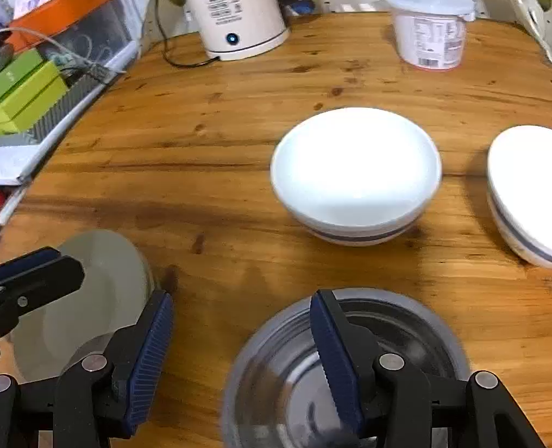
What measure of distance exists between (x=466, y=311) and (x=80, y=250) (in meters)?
0.308

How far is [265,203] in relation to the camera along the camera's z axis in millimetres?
286

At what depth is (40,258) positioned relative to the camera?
159 millimetres

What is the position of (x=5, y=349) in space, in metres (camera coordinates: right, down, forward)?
(-0.274, 0.136, 0.244)

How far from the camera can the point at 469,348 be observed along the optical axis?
0.586 feet

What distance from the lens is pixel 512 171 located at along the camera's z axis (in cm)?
19.6

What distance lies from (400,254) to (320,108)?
0.195 meters

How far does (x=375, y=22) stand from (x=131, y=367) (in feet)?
1.919

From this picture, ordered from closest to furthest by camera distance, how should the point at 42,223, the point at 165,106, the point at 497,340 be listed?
the point at 497,340 < the point at 42,223 < the point at 165,106

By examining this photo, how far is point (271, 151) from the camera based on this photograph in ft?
1.063

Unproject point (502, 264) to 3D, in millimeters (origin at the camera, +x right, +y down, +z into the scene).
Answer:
(167, 31, 204)

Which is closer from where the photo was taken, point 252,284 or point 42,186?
point 252,284

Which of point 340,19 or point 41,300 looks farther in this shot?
point 340,19

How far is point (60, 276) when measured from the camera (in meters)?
0.140

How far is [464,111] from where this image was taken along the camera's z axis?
30.3 centimetres

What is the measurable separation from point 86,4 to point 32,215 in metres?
0.513

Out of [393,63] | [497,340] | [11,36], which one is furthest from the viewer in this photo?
[11,36]

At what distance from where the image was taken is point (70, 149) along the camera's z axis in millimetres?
437

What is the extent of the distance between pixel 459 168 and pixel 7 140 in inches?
31.10

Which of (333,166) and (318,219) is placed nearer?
(318,219)

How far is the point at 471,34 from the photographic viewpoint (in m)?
0.405

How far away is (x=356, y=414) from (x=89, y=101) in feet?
2.332

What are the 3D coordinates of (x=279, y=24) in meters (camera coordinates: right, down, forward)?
(0.013, -0.313, 0.459)
